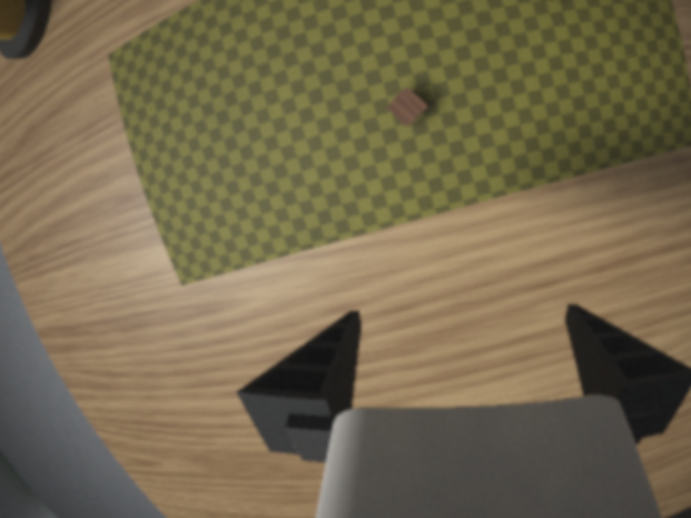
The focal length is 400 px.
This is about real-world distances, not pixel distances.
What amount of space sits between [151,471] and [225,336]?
1.083 ft

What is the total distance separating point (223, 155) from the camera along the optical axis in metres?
0.304

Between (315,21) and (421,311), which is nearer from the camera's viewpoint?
(315,21)

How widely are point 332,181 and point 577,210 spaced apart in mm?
192

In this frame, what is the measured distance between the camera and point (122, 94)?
302 millimetres

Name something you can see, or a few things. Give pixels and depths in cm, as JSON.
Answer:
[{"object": "block", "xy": [406, 107], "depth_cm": 24.9}]

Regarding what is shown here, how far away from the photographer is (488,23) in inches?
9.20

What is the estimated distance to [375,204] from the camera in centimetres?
29.7

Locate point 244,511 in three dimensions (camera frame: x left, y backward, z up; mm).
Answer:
(162, -493, -358)

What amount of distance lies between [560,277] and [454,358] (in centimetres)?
11.7

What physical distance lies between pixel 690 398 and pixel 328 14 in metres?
0.536

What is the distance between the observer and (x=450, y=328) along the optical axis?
12.89 inches

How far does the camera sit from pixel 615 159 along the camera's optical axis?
0.816 ft

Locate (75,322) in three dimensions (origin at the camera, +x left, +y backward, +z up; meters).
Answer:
(0.334, -0.416, -0.082)

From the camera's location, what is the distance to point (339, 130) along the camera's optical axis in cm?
28.2

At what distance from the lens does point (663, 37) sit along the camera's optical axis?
20.4 centimetres
